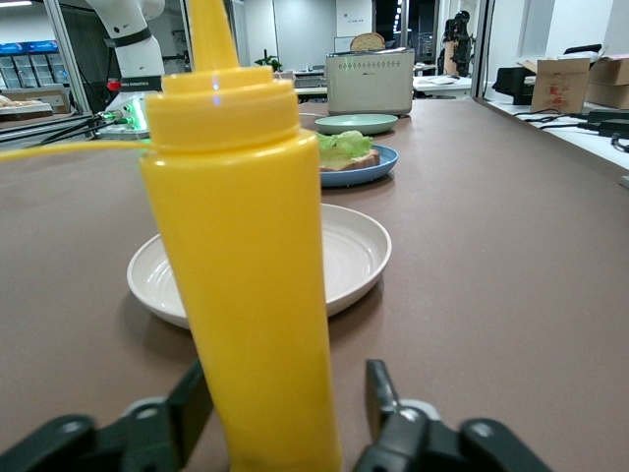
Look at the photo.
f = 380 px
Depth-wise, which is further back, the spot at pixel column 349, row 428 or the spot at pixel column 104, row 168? The spot at pixel column 104, row 168
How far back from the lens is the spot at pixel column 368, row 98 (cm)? 108.5 centimeters
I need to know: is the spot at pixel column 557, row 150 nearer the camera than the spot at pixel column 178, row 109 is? No
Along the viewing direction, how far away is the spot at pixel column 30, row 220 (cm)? 46.3 centimeters
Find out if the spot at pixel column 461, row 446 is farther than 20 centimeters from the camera No
